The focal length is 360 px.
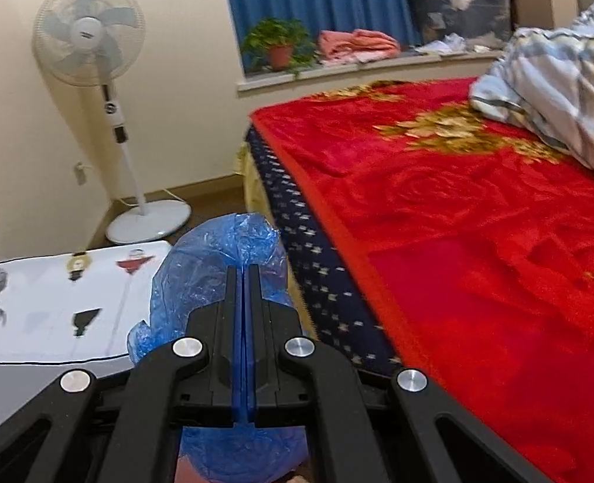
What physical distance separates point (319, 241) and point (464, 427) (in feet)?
1.25

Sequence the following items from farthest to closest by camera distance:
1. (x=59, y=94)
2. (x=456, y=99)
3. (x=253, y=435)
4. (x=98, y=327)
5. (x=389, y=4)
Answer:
(x=389, y=4) → (x=59, y=94) → (x=456, y=99) → (x=98, y=327) → (x=253, y=435)

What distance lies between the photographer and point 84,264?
644mm

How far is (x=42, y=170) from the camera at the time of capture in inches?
38.70

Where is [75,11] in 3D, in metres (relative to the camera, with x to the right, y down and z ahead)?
(-0.780, -0.815, 0.912)

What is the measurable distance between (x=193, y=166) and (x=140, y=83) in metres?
0.48

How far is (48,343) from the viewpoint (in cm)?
46.1

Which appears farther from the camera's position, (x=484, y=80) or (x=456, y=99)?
(x=456, y=99)

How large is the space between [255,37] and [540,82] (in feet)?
4.85

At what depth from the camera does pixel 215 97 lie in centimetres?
153.0

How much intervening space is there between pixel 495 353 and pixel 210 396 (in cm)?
23.4

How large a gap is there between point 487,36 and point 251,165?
6.016 ft

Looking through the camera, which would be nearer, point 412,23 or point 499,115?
point 499,115

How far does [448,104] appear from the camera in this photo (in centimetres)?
86.2

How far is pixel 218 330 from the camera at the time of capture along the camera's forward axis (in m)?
0.09

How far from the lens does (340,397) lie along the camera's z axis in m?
0.07

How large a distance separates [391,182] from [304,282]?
0.18m

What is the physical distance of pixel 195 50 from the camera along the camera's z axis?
1.40m

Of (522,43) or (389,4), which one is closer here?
(522,43)

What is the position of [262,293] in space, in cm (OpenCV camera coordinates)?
(-1.1, 1.7, 11.7)

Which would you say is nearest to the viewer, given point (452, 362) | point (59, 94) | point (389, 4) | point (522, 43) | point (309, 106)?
point (452, 362)

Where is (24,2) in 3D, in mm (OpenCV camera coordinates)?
(-986, -865, 816)

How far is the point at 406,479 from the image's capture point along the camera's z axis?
5.8 cm
